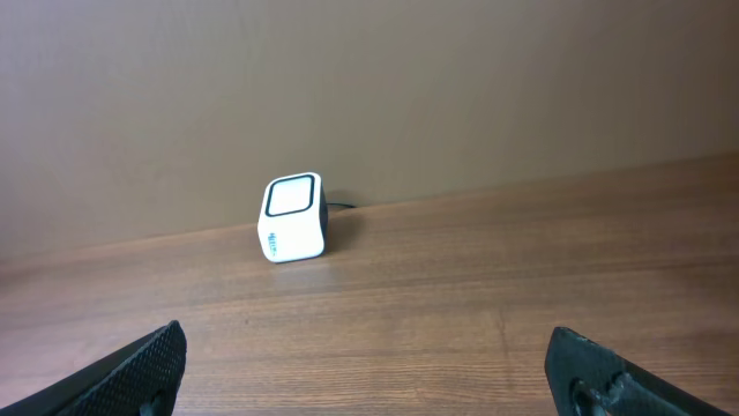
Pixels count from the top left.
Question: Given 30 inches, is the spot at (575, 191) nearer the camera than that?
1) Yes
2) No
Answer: 1

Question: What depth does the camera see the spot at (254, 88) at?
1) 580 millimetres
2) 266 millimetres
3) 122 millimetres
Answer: 1

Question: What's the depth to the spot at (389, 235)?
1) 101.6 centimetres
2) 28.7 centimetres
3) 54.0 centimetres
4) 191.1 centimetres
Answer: 3

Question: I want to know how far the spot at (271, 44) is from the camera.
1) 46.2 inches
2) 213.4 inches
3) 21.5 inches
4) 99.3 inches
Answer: 3

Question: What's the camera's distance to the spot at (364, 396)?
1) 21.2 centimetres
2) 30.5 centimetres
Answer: 2

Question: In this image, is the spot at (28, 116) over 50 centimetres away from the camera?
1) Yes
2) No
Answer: 1

